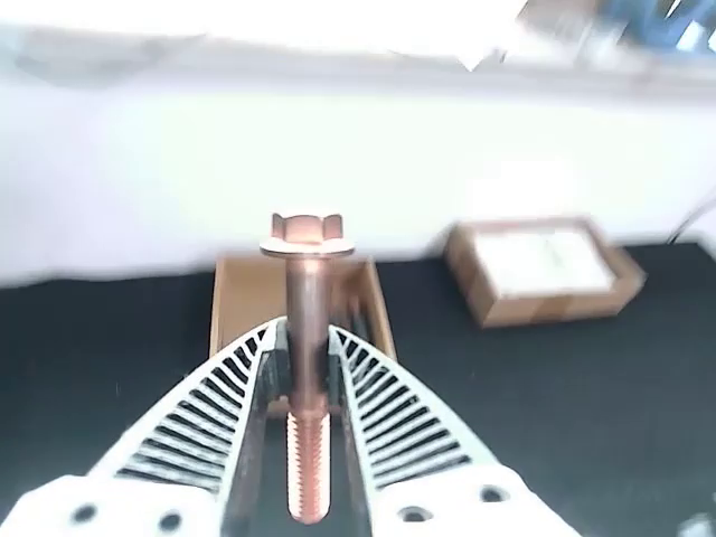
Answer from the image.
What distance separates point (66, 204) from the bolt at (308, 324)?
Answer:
16.7 inches.
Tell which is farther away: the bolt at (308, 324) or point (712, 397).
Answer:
Point (712, 397).
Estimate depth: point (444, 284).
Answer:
24.7 inches.
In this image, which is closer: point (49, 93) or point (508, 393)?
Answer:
Point (49, 93).
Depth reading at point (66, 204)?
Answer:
18.3 inches.
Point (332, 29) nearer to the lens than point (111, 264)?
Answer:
Yes.
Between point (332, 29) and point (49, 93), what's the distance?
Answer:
8.6 inches.
